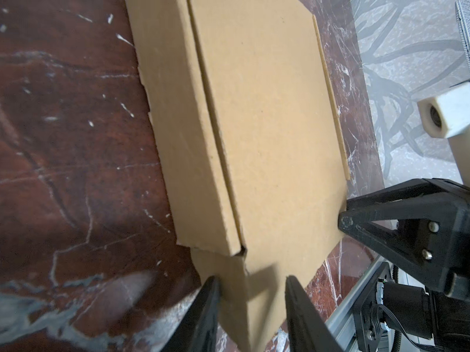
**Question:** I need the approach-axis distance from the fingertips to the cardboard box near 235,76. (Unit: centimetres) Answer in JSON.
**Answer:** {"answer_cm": 4}

